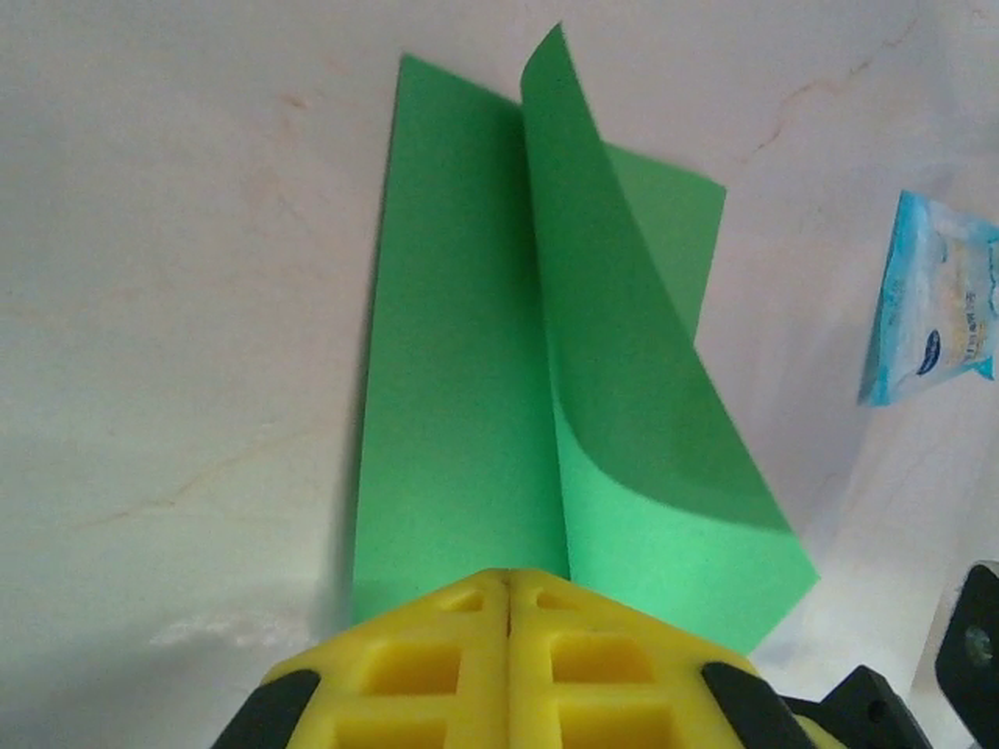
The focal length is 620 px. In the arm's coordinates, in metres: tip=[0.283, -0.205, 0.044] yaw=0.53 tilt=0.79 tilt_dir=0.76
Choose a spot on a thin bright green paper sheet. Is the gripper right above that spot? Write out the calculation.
Thin bright green paper sheet: at (470, 467)
Spot straight below the gripper: (404, 535)
Gap right in the picture ~ 0.016 m
Gap up in the picture ~ 0.009 m
Picture right, in the arm's axes = (cos(yaw), sin(yaw)) = (cos(0.53), sin(0.53)) = (0.863, 0.506)
Picture up, in the arm's axes = (-sin(yaw), cos(yaw)) = (-0.506, 0.863)
Move = gap right * picture right + gap up * picture up = 0.016 * (0.863, 0.506) + 0.009 * (-0.506, 0.863) = (0.009, 0.016) m
Goal = tip + move = (0.283, -0.205) + (0.009, 0.016) = (0.292, -0.189) m
Length of the move = sqrt(0.009**2 + 0.016**2) = 0.018 m
Lined up (within 0.02 m)? 0.018 < 0.02, so yes
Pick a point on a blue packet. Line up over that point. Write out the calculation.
Blue packet: at (934, 334)
Spot straight below the gripper: (404, 535)
Gap right in the picture ~ 0.287 m
Gap up in the picture ~ -0.007 m, after correcting for the viewing angle (in raw pixels, the point is above the landing spot)
Picture right, in the arm's axes = (cos(yaw), sin(yaw)) = (cos(0.53), sin(0.53)) = (0.863, 0.506)
Picture up, in the arm's axes = (-sin(yaw), cos(yaw)) = (-0.506, 0.863)
Move = gap right * picture right + gap up * picture up = 0.287 * (0.863, 0.506) + (-0.007) * (-0.506, 0.863) = (0.251, 0.139) m
Goal = tip + move = (0.283, -0.205) + (0.251, 0.139) = (0.534, -0.066) m
Length of the move = sqrt(0.251**2 + 0.139**2) = 0.287 m
Lined up to begin with (within 0.02 m)? 0.287 >= 0.02, so no
